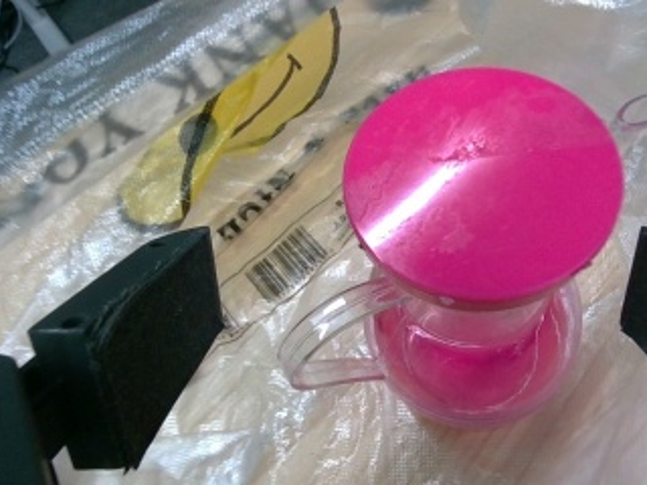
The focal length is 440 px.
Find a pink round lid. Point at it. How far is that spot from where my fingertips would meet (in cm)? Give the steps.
Where the fingertips would meet: at (423, 250), depth ≈ 11.2 cm
Pink round lid: at (484, 174), depth ≈ 6.8 cm
Ahead = object depth − fingertip depth = 6.8 − 11.2 = -4.4 cm
Right of the fingertips ≈ 0.5 cm
Down from the fingertips ≈ -1.2 cm
Straight-line distance = √(ahead² + right² + down²) = √((-4.4)² + 0.5² + (-1.2)²) = 4.6 cm
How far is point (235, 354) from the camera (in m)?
0.183
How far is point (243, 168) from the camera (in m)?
0.213
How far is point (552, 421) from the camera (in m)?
0.154
